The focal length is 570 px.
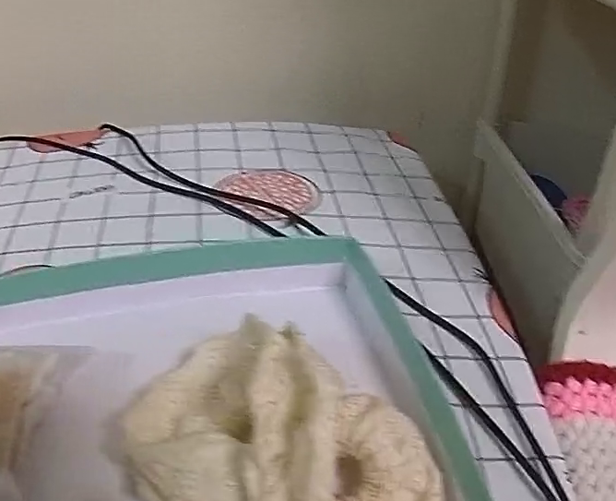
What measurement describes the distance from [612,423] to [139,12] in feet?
1.450

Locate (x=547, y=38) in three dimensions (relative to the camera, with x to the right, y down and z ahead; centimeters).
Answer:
(22.7, -20.9, 47.2)

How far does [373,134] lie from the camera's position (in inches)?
18.53

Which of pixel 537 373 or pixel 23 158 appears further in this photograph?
pixel 23 158

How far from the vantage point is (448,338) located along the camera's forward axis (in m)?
0.283

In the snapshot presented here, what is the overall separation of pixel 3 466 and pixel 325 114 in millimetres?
421

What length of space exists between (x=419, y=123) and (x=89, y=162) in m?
0.299

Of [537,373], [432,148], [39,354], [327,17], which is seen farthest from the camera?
[432,148]

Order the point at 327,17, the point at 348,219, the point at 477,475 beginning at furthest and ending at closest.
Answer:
1. the point at 327,17
2. the point at 348,219
3. the point at 477,475

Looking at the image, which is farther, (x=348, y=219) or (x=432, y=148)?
(x=432, y=148)

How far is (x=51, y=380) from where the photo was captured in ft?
0.678

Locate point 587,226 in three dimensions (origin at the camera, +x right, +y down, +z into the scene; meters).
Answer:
(0.181, -0.028, 0.339)

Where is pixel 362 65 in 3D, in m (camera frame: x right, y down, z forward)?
(0.055, -0.168, 0.492)

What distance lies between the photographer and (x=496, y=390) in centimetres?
25.9

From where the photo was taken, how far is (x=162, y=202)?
0.357 m

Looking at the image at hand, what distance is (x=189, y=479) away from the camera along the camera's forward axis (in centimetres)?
16.9

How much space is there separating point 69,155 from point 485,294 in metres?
0.310

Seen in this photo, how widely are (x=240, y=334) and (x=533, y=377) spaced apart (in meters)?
0.154

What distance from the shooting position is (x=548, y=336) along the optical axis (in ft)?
1.244

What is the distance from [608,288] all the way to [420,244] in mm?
125

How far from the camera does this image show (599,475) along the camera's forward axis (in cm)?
23.4

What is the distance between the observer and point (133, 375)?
234 mm

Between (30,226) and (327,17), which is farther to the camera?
(327,17)
